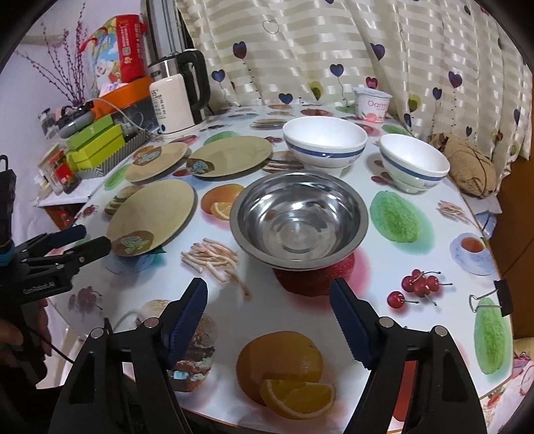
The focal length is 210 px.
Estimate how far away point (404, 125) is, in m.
0.455
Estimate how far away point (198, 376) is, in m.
0.125
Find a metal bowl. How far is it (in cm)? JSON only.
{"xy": [301, 220], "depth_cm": 21.8}
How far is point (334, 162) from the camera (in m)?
0.220
